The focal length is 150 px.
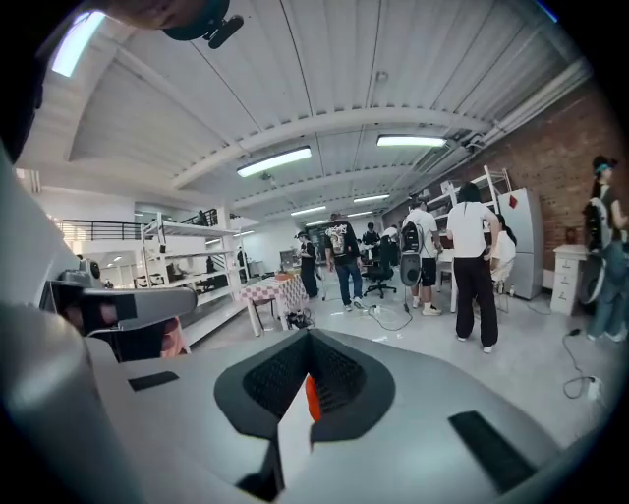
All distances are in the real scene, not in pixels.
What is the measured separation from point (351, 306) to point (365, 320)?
1.632ft

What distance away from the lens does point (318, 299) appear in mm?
2979

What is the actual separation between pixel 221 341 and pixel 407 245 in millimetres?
2897

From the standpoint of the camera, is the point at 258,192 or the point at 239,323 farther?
the point at 258,192

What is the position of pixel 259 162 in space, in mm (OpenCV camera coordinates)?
(-740, -1275, 1799)

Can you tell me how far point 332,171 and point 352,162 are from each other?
48.6 cm

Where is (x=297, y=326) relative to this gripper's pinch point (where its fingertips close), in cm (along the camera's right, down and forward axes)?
(-20.2, 89.2, 172.7)

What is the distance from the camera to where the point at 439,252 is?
1635 millimetres

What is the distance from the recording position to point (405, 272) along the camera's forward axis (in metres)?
1.70

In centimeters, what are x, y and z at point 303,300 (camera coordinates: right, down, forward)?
(-15.9, 73.5, 229.4)

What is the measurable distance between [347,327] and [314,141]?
2.77 metres

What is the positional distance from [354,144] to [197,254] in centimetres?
326.1

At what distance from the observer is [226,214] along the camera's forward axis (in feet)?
10.57

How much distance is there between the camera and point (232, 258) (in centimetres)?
313.7

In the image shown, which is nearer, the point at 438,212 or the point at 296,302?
the point at 296,302

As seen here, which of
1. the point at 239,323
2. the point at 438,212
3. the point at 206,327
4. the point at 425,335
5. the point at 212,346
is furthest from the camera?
the point at 438,212

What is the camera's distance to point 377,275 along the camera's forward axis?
100.01 inches

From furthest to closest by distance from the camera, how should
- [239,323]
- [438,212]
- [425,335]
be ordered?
[438,212] → [239,323] → [425,335]

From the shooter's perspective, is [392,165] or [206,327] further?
[392,165]

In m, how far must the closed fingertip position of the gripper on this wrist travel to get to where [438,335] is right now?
1.89

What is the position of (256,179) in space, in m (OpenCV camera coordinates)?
(-1.190, -1.562, 2.777)

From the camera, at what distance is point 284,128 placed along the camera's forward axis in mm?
1532

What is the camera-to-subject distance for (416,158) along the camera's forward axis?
2.65 meters

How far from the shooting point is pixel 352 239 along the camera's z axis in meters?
2.15

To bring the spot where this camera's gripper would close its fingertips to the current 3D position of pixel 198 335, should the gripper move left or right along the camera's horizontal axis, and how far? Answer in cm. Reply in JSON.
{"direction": "left", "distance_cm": 166.0}

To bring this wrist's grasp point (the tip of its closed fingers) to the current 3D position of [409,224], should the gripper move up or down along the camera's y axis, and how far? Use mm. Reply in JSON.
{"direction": "up", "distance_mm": 422}

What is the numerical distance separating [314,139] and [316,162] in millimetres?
706
